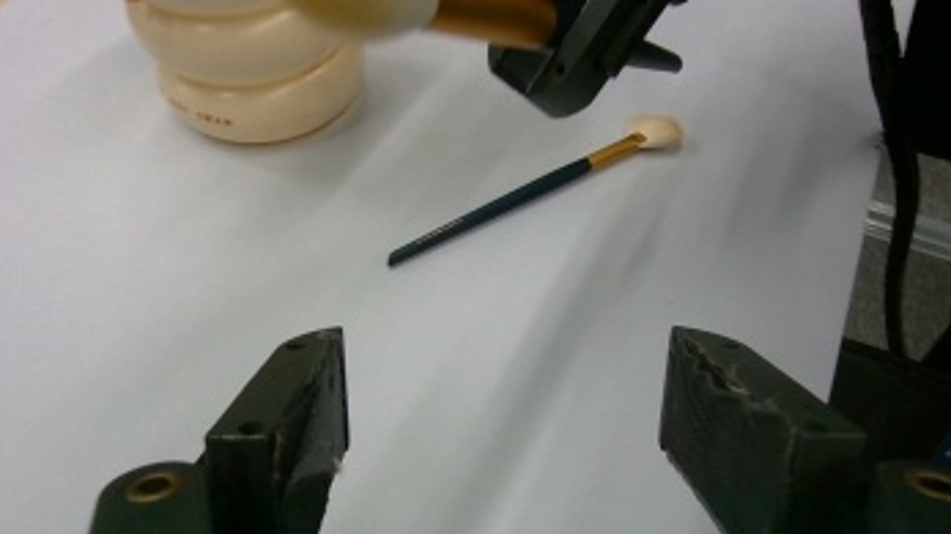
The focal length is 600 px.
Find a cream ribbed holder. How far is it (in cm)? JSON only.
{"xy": [261, 75], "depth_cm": 25.7}
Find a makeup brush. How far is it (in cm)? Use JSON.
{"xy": [656, 132], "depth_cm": 28.8}
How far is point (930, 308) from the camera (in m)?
0.943
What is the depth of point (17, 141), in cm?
29.5
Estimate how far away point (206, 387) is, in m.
0.221
